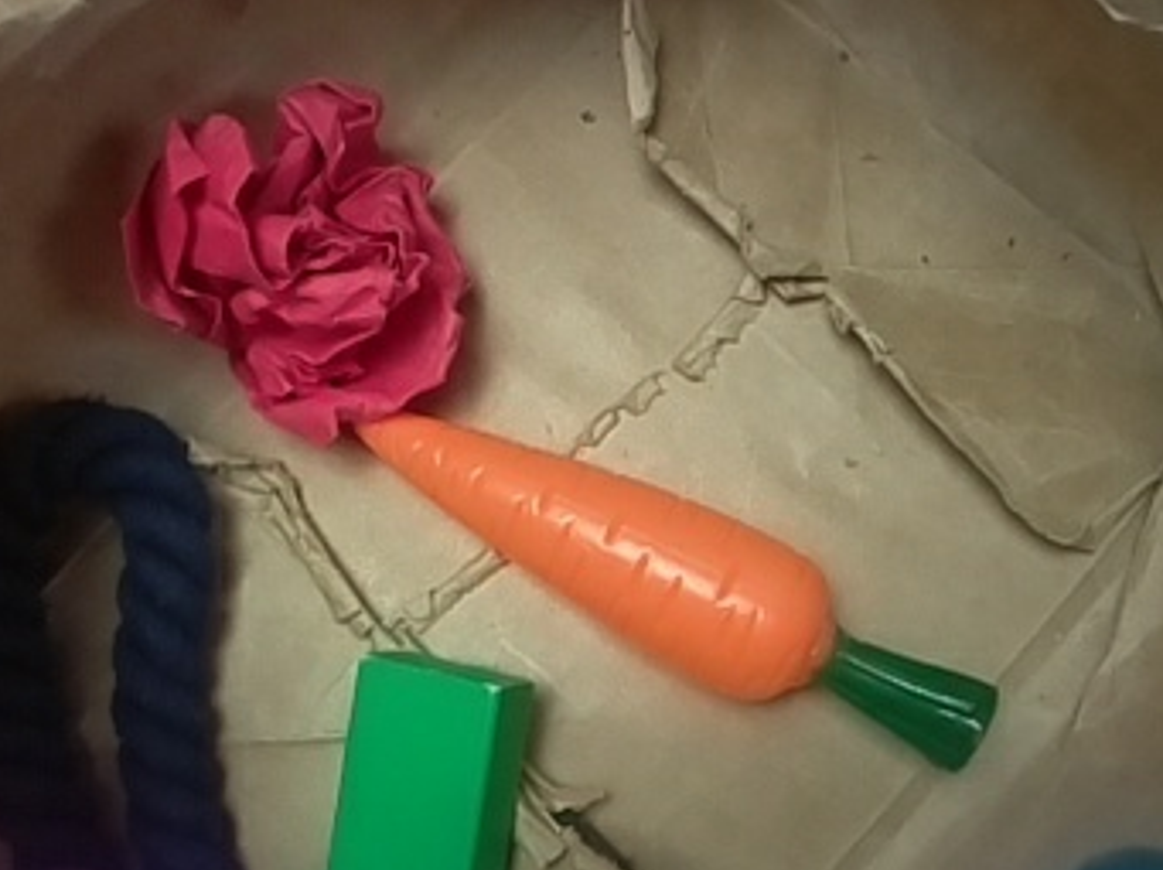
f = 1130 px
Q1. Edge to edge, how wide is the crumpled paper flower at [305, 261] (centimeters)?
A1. Approximately 5.4cm

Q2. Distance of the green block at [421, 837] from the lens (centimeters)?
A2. Approximately 19.6cm

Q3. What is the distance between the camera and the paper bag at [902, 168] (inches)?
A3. Approximately 9.2in

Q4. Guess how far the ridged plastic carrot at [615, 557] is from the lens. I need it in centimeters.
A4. Approximately 20.0cm

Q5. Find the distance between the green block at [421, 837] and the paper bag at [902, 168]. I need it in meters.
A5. Approximately 0.166m

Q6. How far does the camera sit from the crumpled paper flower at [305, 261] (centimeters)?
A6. Approximately 18.8cm

